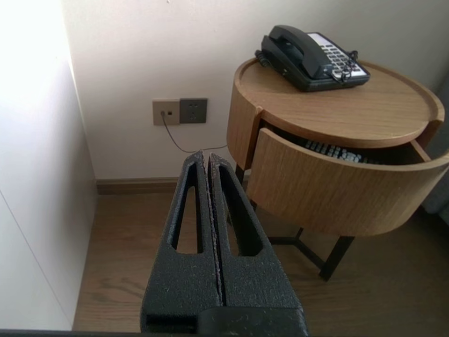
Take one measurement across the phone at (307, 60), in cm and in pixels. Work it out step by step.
True span ≈ 23.8 cm
Edges: (263, 38), (357, 85)
Span in pixels = √((357 - 263)² + (85 - 38)²) = 105 px
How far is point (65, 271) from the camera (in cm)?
78.4
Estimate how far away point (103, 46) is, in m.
0.814
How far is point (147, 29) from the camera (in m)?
0.796
